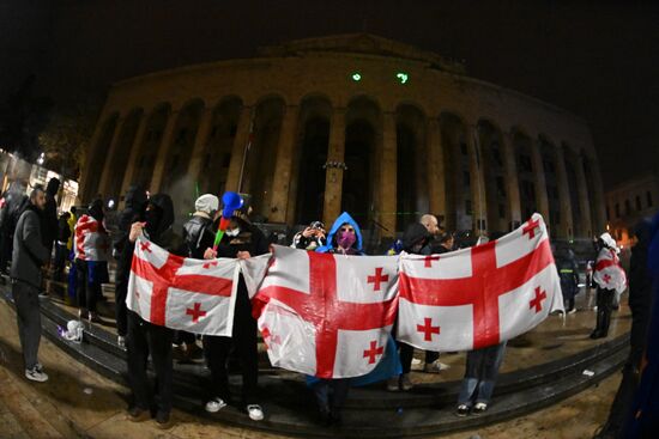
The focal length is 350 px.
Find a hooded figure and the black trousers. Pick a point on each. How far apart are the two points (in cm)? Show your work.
Hooded figure: pixel (147, 330), depth ≈ 257.9 cm
Black trousers: pixel (242, 352), depth ≈ 273.6 cm
Difference in the image plane ≈ 69.5 cm
Depth difference = 273.6 − 257.9 = 15.7 cm
Straight-line distance = √(difference in the image plane² + depth difference²) = √(69.5² + 15.7²) = 71.3 cm
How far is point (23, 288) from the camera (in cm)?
263.8
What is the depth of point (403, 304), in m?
2.443
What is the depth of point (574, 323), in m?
2.670
